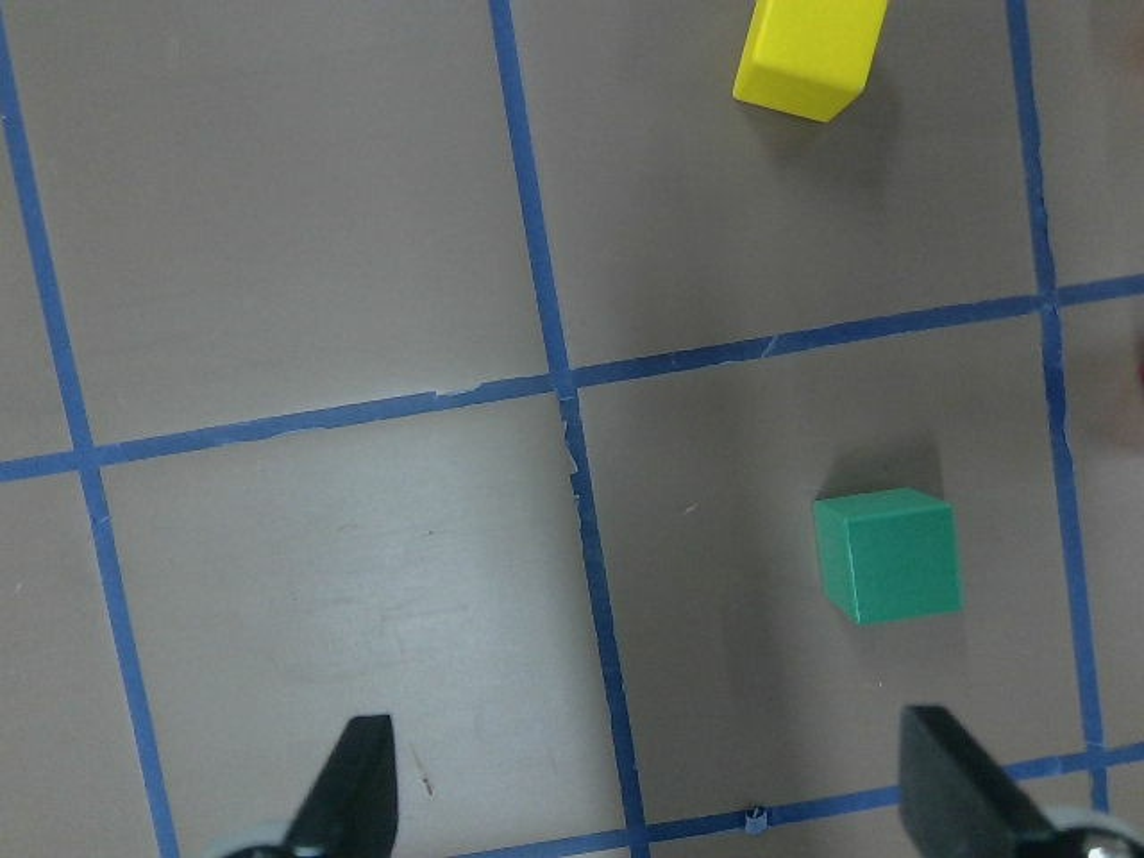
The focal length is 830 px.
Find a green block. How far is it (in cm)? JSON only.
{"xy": [889, 556], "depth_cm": 36.1}
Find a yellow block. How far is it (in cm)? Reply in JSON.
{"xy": [808, 54], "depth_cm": 34.6}
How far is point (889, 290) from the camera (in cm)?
40.3
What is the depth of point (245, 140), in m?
0.394
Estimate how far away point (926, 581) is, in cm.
36.2
